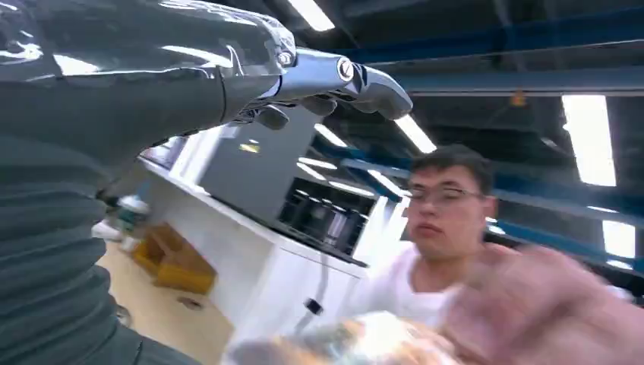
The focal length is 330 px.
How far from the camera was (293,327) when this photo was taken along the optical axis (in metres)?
0.512

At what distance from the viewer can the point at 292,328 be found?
1.679 ft
